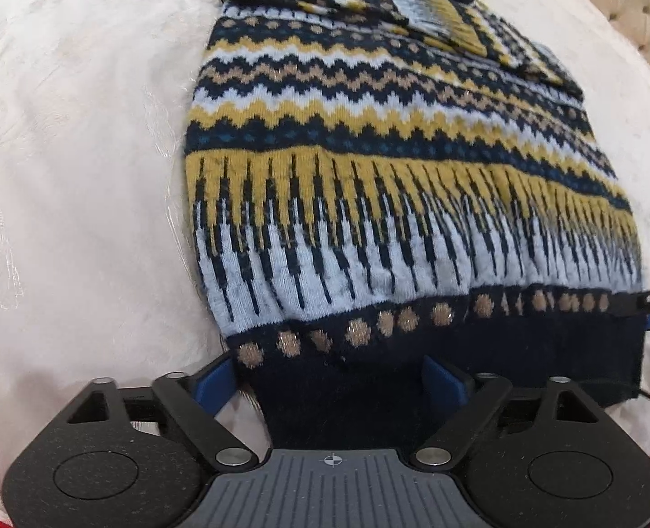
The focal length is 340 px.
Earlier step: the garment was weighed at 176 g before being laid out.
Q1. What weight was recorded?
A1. 176 g

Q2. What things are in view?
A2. A patterned knitted garment, a cream fabric surface and a two-fingered gripper are in view.

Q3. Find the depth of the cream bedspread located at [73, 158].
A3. 138 millimeters

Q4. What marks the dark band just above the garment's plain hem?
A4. A row of shiny tan dots

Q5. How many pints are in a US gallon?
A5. There are 8 US pints in a US gallon.

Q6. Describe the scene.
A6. A patterned knitted garment in navy, mustard, pale grey and tan lies on a cream fabric surface. A black and grey gripper with two blue-tipped fingers reaches in from the bottom, over the garment's dark hem.

